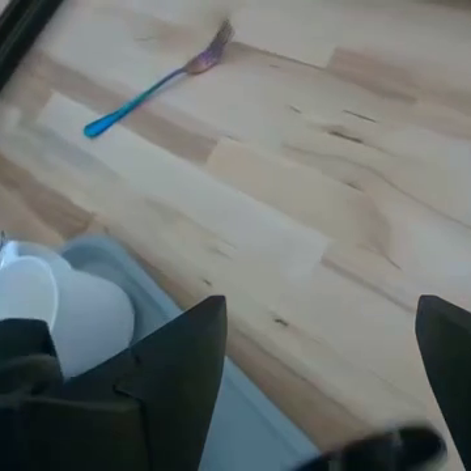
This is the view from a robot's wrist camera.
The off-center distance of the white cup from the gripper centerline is 0.19 m left.
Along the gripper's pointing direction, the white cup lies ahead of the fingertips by 0.17 m.
